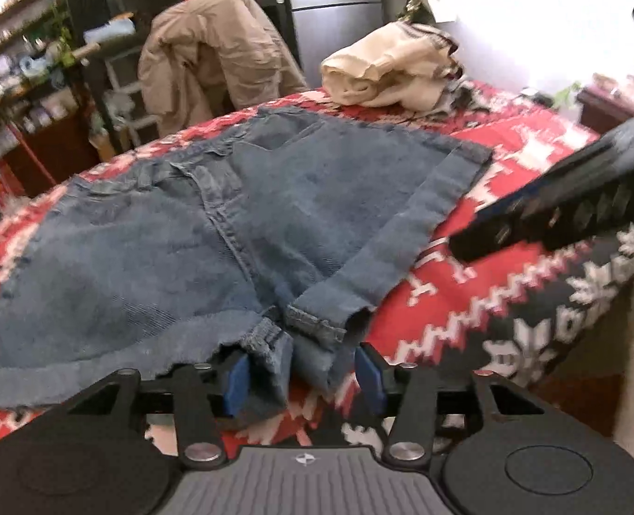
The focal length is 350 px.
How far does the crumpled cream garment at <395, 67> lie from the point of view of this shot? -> About 0.390 metres from the camera.
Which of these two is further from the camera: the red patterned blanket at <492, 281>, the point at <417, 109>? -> Probably the point at <417, 109>.
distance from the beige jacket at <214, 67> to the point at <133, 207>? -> Best guess: 0.915 metres.
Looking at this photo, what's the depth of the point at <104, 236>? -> 0.288 metres from the camera.
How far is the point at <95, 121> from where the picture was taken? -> About 1.360 metres.
